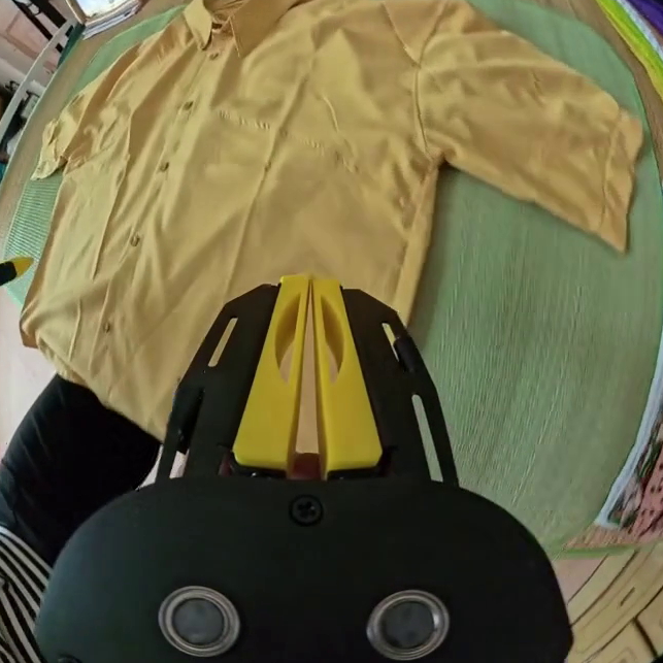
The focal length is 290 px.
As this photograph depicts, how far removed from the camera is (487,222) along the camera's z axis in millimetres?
213

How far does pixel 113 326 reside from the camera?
0.896 feet

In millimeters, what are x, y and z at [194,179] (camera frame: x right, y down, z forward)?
(-148, -162, 261)

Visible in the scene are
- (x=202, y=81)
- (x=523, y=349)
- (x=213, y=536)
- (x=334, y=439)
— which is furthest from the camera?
(x=202, y=81)

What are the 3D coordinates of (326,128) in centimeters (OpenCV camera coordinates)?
(-0.1, -19.3, 23.3)

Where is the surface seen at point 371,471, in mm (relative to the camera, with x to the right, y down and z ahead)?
(10, 33, 65)

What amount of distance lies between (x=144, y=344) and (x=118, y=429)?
0.168 meters

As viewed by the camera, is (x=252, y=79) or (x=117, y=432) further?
(x=117, y=432)

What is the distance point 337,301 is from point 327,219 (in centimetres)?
15.6

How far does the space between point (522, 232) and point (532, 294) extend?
5.2 cm

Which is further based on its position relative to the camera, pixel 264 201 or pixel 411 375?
pixel 264 201

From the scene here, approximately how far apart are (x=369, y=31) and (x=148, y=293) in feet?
1.312

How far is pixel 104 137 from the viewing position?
0.990 ft

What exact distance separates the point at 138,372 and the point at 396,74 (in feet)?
1.368

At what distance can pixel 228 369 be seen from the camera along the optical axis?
78 mm

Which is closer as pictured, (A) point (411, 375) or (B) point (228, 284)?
(A) point (411, 375)

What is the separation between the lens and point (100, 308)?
0.912 feet

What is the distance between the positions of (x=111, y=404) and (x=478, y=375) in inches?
14.72

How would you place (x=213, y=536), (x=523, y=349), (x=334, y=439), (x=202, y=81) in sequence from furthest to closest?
(x=202, y=81) > (x=523, y=349) > (x=334, y=439) > (x=213, y=536)

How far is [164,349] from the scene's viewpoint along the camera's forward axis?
10.13 inches

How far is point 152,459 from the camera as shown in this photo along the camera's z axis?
362 mm

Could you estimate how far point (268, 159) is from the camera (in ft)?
0.800

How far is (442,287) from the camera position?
0.722 ft
